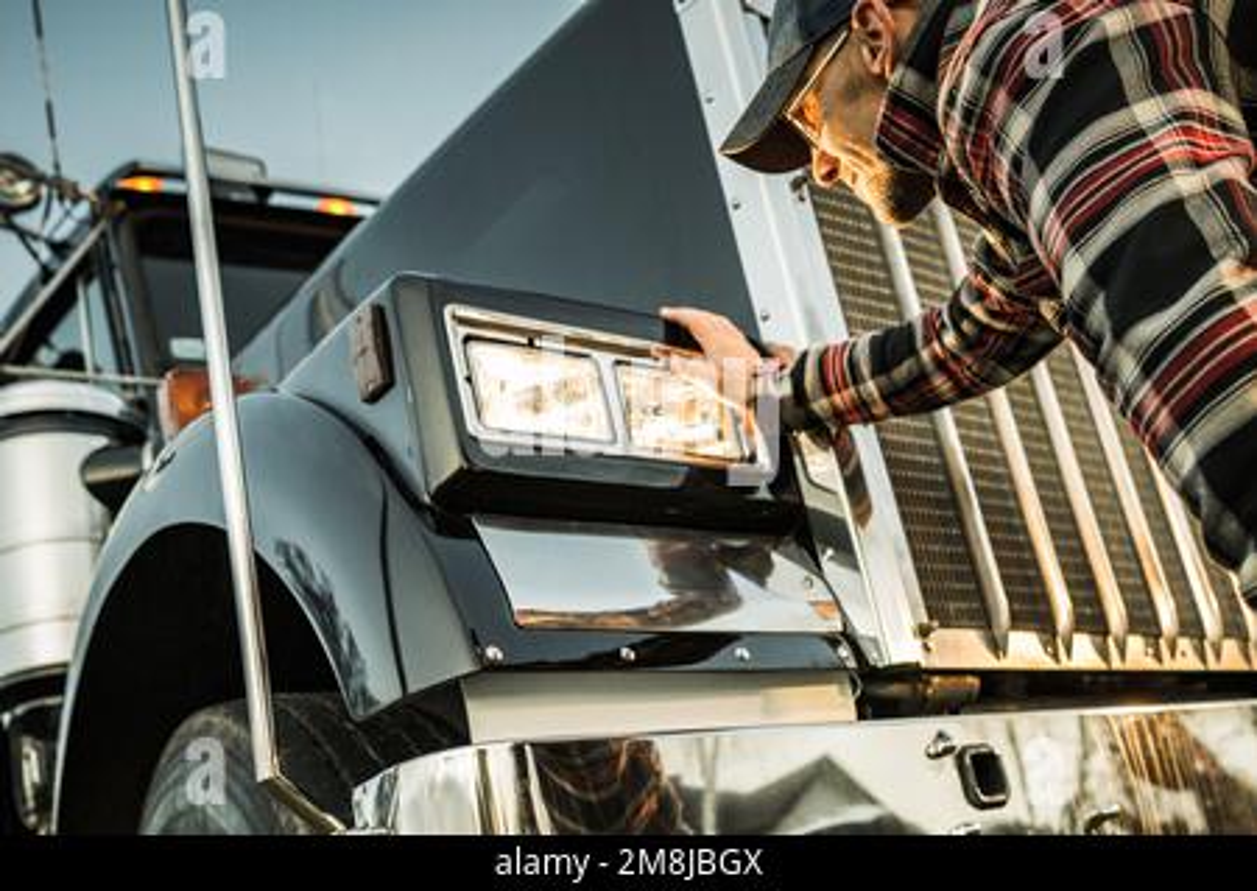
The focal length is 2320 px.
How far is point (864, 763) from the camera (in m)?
2.426
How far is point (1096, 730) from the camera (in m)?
2.547
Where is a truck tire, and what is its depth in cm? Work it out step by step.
Position in the image: (305, 758)
Endpoints: (146, 800), (431, 730)
Span in the image = √((431 − 146)² + (800 − 730)²) = 293 px
Physical span ≈ 37.3 cm
Depth = focal length × physical span ÷ span in the image = 2320 × 37.3 ÷ 293 = 295.3 cm
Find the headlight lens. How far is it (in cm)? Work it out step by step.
Position in the image: (590, 395)
Endpoints: (456, 356), (766, 451)
Span in the image = √((766 − 456)² + (451 − 356)²) = 324 px
Physical span ≈ 36.7 cm
Depth = focal length × physical span ÷ span in the image = 2320 × 36.7 ÷ 324 = 262.8 cm
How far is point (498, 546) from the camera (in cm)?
249.5
